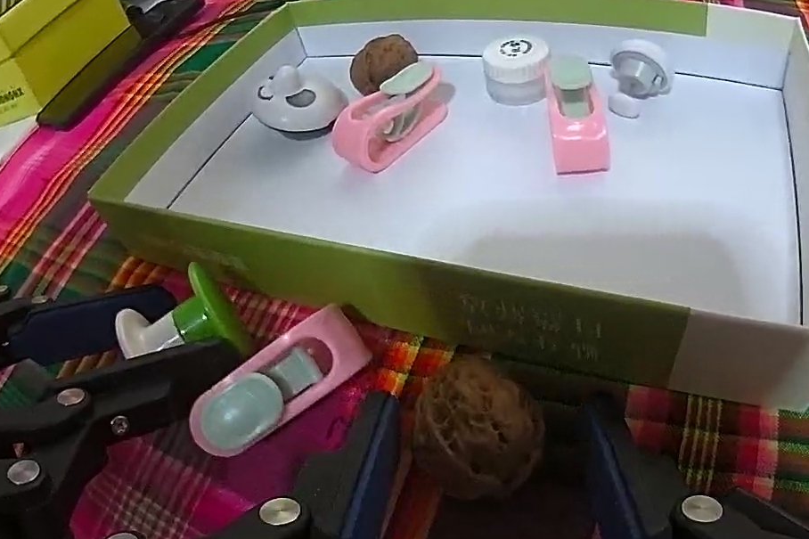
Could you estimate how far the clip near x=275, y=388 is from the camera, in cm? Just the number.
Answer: 12.4
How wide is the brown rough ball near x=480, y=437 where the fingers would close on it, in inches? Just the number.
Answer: 1.2
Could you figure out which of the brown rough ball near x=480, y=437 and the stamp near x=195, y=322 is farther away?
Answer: stamp
